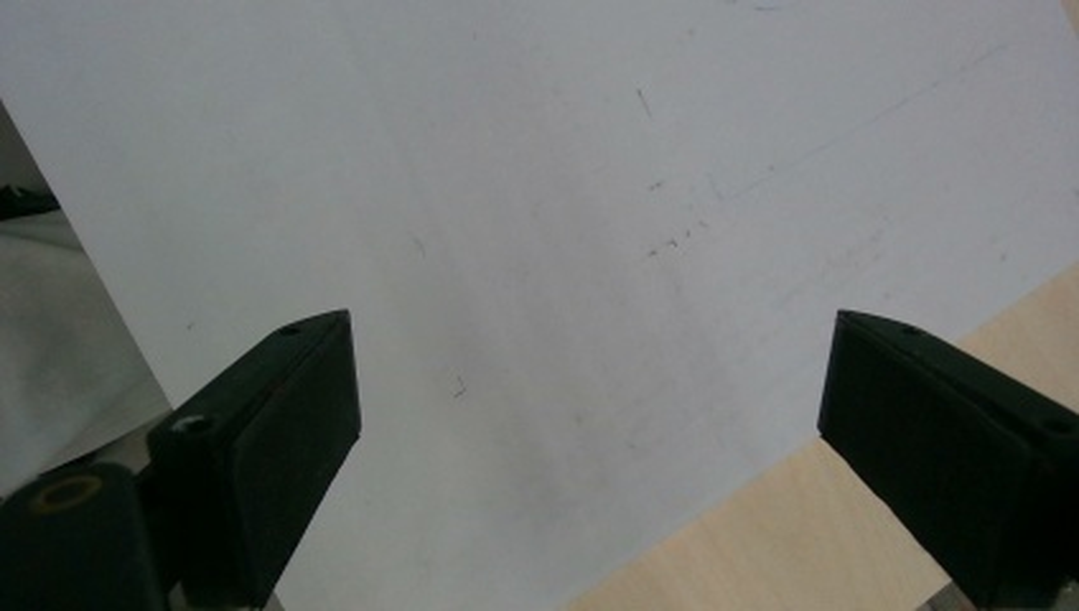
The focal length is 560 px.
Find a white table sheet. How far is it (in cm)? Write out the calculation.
Location: (535, 192)
Endpoints: (118, 305), (1003, 305)
Span in pixels = 1003 - 118 = 885 px
True span ≈ 42.1 cm
Distance = focal length · true span / span in pixels = 560 · 42.1 / 885 = 26.6 cm
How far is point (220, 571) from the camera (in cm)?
6.4
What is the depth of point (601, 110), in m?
0.256
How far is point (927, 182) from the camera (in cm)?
29.0
